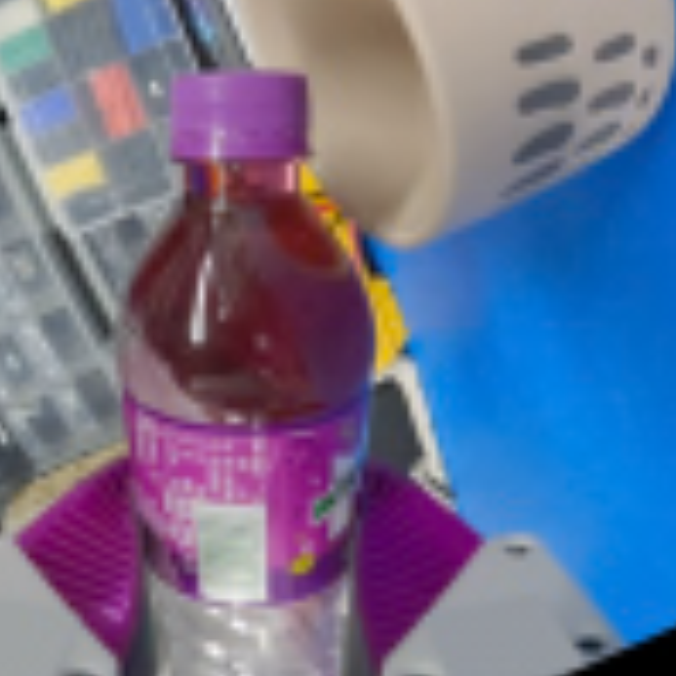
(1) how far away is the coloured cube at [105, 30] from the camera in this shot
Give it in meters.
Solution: Around 0.32 meters.
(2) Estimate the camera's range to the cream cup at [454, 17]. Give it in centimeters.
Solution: Around 9 centimeters.
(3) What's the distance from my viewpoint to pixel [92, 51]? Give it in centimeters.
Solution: Around 32 centimeters.
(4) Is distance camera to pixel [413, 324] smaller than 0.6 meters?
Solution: Yep.
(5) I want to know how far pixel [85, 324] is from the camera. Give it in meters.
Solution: Around 0.44 meters.
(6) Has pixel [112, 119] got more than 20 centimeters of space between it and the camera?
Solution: Yep.
